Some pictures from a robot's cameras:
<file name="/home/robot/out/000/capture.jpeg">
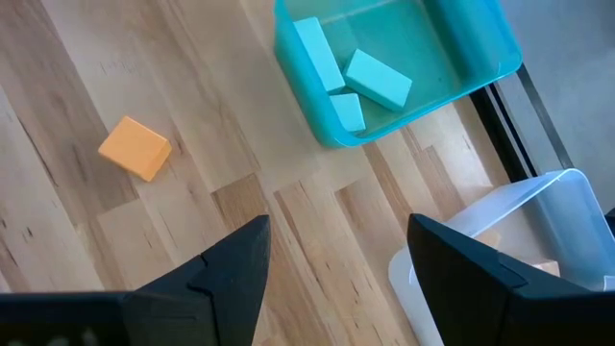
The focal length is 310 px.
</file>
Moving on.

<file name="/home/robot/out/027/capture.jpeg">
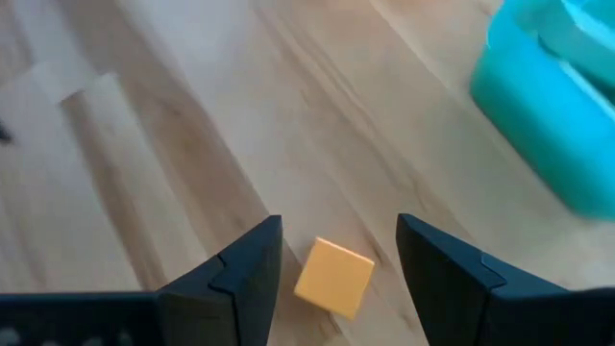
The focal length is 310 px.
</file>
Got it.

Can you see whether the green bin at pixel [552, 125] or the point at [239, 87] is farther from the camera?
point at [239, 87]

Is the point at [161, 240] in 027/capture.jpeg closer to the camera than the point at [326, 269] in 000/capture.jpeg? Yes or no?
Yes

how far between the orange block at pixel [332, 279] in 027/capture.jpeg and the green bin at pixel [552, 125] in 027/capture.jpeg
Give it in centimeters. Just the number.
12.8

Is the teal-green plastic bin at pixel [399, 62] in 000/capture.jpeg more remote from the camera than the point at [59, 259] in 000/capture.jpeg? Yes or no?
Yes

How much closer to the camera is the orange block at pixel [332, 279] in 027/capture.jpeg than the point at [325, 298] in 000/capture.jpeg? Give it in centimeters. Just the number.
10.6

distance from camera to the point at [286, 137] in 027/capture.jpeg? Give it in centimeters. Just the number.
19.4

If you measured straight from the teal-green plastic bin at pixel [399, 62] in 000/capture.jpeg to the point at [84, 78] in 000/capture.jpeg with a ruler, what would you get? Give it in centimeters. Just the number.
26.2

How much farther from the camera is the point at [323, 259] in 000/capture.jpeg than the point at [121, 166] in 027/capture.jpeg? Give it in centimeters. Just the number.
5.7

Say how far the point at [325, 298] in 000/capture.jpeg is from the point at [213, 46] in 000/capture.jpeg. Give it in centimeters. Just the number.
22.3

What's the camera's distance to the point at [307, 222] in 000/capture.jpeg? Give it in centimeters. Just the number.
25.7

